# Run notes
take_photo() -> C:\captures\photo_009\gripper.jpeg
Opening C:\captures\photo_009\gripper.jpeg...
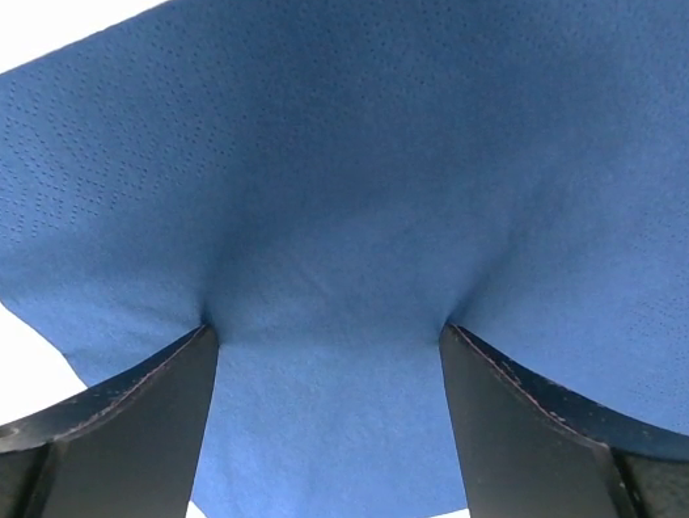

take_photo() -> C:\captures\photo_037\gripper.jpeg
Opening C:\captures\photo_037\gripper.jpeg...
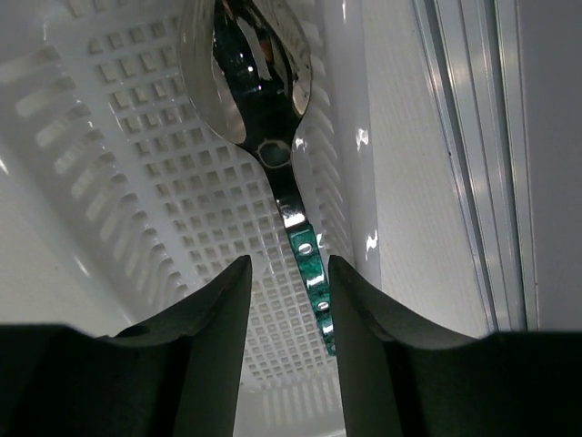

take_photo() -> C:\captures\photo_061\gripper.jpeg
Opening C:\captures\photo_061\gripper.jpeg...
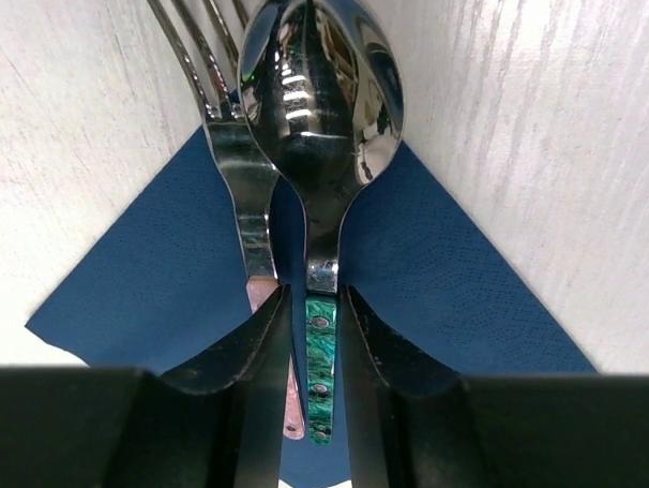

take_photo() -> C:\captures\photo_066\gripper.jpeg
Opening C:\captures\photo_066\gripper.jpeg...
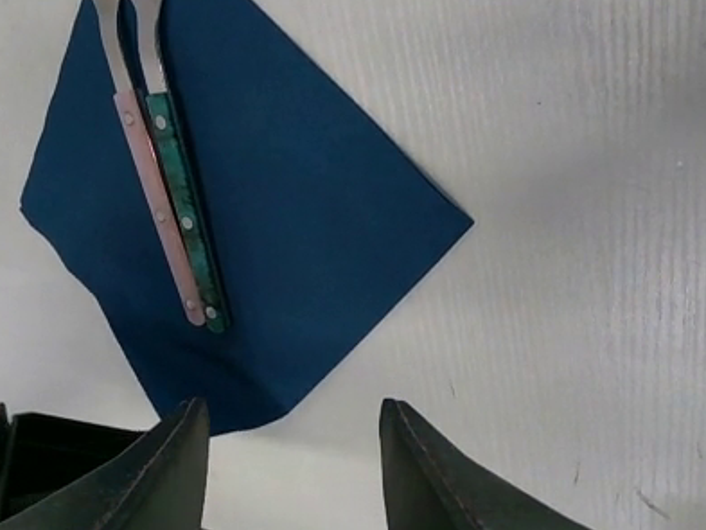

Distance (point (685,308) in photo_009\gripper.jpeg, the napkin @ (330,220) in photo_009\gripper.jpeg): 10.9 cm
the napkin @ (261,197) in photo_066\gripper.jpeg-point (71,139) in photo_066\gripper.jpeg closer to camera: the napkin @ (261,197) in photo_066\gripper.jpeg
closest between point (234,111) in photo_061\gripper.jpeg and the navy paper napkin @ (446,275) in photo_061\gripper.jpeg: point (234,111) in photo_061\gripper.jpeg
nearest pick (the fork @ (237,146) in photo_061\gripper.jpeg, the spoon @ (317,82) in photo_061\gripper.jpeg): the spoon
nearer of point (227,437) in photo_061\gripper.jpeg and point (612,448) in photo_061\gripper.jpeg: point (612,448) in photo_061\gripper.jpeg
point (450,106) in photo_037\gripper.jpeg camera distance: 15.1 cm
